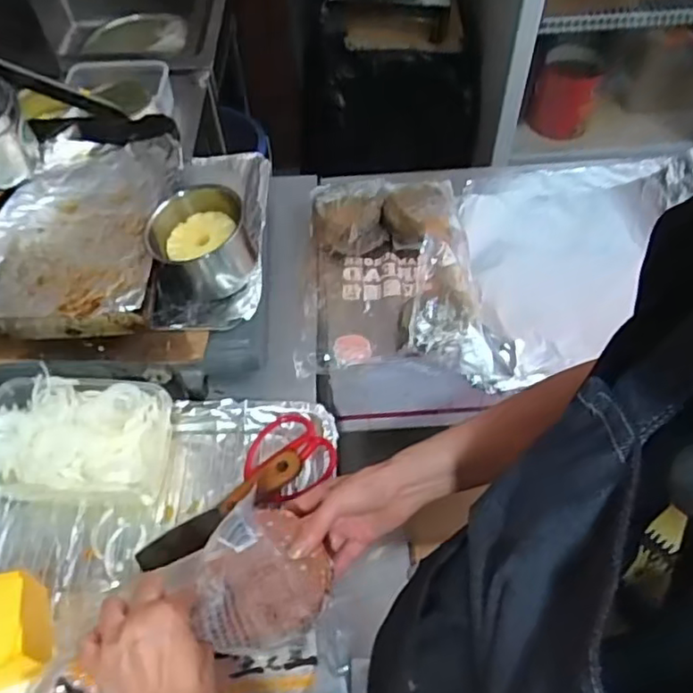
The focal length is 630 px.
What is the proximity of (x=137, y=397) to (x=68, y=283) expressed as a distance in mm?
149

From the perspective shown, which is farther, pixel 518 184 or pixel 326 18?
pixel 326 18

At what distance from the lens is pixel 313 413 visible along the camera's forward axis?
738 millimetres

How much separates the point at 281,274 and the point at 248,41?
0.87m

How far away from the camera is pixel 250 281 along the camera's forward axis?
0.74 m

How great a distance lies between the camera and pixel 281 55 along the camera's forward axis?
1.59m

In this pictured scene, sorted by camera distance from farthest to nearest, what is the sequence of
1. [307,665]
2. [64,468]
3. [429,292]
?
[429,292] > [64,468] > [307,665]

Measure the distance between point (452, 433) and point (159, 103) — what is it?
2.499ft

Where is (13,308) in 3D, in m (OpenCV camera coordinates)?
(-0.365, -0.042, 0.690)

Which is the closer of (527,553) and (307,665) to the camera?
(527,553)

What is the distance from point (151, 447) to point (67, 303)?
184 millimetres

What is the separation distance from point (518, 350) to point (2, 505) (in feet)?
2.00

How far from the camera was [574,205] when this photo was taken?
34.11 inches

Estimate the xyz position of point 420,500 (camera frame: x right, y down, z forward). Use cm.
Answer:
(6.6, 13.7, 56.0)

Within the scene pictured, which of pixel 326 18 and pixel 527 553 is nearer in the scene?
pixel 527 553

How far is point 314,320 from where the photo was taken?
77.0 cm

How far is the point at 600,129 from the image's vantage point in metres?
1.42

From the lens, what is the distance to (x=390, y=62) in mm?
1336

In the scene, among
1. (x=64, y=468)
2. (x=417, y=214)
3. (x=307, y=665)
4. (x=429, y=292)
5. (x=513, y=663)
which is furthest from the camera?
(x=417, y=214)

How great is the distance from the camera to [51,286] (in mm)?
702

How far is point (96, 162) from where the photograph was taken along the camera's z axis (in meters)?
0.79

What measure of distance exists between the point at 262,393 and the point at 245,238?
193 millimetres

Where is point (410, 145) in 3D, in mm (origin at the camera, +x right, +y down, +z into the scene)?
(149, -470, 1470)
